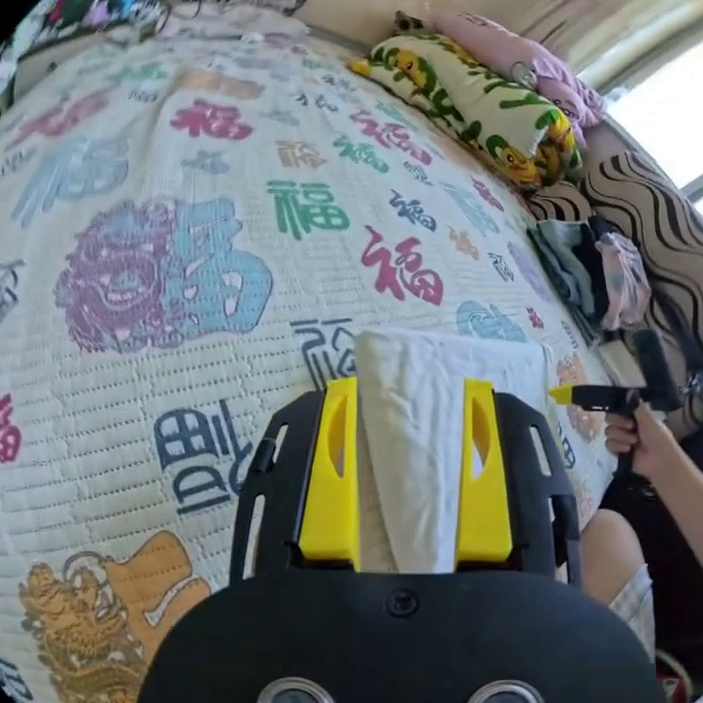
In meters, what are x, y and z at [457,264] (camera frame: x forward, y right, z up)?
(0.429, 0.162, 0.139)

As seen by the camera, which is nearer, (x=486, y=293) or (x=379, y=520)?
(x=379, y=520)

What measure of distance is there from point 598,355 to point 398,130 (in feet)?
2.66

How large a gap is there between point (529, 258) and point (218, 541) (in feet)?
2.61

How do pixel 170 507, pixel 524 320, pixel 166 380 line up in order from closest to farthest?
pixel 170 507 → pixel 166 380 → pixel 524 320

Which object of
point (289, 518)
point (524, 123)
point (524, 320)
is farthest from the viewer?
point (524, 123)

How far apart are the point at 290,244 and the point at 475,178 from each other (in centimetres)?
71.9

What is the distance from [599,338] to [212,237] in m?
0.89

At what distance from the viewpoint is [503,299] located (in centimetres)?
44.9

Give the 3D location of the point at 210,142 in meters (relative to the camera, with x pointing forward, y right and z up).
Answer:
(0.334, -0.211, 0.290)

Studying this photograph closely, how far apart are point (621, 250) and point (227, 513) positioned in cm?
97.2

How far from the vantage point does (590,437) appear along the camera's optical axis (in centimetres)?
40.7

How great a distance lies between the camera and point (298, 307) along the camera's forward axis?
272 mm

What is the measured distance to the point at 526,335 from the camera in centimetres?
43.4

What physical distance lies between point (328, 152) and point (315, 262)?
26.1cm

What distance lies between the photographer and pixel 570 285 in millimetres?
598

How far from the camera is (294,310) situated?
0.883 ft

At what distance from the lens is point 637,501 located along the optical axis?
1.468ft

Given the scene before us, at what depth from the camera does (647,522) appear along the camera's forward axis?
400 millimetres

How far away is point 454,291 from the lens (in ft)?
1.28

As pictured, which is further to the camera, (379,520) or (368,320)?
(368,320)

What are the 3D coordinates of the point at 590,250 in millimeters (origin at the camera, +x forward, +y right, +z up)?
(598, 635, 295)

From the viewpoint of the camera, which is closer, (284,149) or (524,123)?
(284,149)
